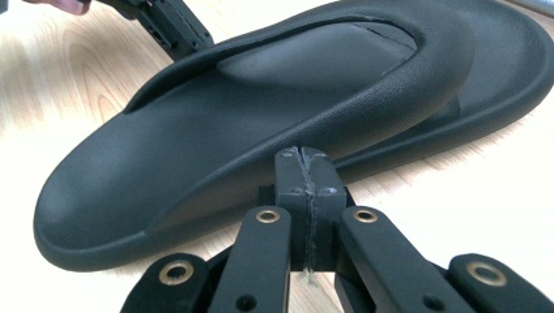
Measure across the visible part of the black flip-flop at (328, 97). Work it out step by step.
Real size ≈ 29.8 cm
Edge pixels: (38, 201), (534, 24)
Size in pixels = √((534 - 38)² + (201 - 24)²) = 527 px
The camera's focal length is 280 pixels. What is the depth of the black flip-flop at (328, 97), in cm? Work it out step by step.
Distance from the camera = focal length · real size / size in pixels = 280 · 29.8 / 527 = 15.8 cm
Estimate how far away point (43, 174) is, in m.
0.199
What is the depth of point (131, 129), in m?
0.178
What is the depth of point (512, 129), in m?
0.142
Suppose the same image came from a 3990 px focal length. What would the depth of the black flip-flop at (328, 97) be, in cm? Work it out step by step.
Distance from the camera = focal length · real size / size in pixels = 3990 · 29.8 / 527 = 225.6 cm
